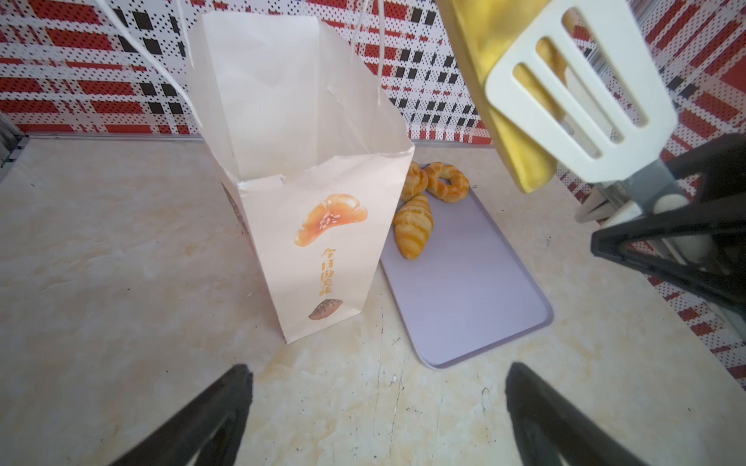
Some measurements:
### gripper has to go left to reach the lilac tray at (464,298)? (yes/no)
No

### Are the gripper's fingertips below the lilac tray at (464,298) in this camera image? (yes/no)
Yes

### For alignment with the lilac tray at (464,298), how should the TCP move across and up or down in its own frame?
0.145 m right, then 0.198 m down

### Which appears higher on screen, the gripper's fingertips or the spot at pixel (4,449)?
The gripper's fingertips

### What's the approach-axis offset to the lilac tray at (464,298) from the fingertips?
0.275 m

